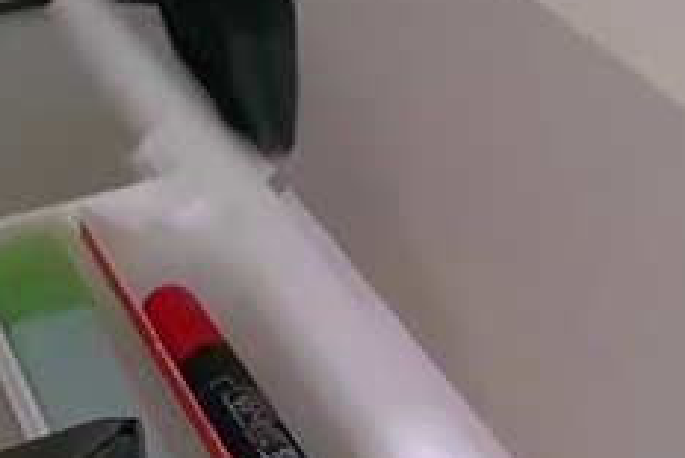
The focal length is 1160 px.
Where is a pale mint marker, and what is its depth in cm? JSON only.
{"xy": [66, 359], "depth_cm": 31.1}
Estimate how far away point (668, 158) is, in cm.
43.1
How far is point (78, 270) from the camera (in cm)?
34.3
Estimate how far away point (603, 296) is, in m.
0.370
